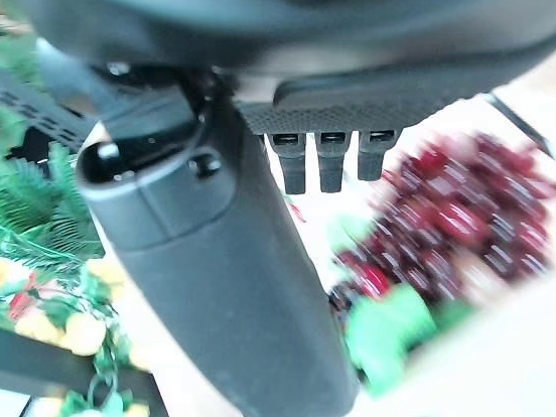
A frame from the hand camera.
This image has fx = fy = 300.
Estimate how far from the lens the spot at column 278, row 401 is. Answer in cm. Number only.
8.4
Please tell me the depth of the spot at column 297, row 73 as seen from the camera. Answer in cm. Number only.
5.4
Find the depth of the spot at column 215, row 369. Answer in cm. Number only.
7.5
